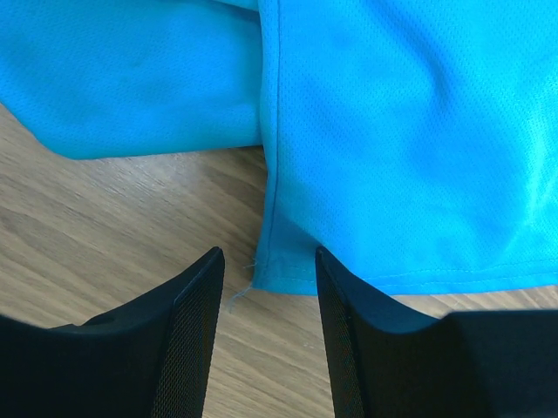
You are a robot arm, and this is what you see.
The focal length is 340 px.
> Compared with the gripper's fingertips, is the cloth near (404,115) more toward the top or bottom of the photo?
Top.
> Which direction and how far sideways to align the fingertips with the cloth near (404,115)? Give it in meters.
Right by 0.053 meters.
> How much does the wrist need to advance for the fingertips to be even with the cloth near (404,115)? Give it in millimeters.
29 millimeters.
